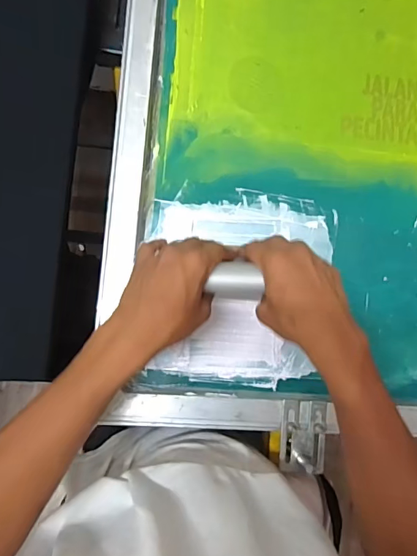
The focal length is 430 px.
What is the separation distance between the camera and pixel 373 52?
55.5 cm

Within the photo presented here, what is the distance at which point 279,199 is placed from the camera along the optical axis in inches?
20.90

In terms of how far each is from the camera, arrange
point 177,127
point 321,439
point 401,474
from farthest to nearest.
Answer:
1. point 177,127
2. point 321,439
3. point 401,474

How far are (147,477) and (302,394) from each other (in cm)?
20.6

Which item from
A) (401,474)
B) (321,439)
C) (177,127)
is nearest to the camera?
(401,474)

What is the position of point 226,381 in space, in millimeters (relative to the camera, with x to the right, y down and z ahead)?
(25, 123, 508)

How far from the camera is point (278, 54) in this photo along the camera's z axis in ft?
1.812

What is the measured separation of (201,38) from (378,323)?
0.419m

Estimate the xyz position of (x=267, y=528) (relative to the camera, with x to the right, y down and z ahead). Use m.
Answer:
(0.047, 0.193, 0.327)

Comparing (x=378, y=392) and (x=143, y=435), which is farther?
(x=143, y=435)

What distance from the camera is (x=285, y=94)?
0.545 metres

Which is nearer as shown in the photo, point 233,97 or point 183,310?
point 183,310

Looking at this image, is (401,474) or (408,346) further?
(408,346)

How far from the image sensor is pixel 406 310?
525mm

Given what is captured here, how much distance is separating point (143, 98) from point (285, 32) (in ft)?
0.687

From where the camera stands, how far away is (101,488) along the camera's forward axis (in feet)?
1.349

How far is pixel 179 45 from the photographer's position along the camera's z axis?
546 mm

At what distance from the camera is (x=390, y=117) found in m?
0.547

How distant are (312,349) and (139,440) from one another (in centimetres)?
28.3

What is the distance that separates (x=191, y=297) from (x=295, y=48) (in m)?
0.386

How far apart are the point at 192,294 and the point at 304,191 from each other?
246 mm

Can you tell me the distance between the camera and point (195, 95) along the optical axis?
0.541 metres

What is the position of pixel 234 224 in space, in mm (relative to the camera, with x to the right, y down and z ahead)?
(35, -65, 525)
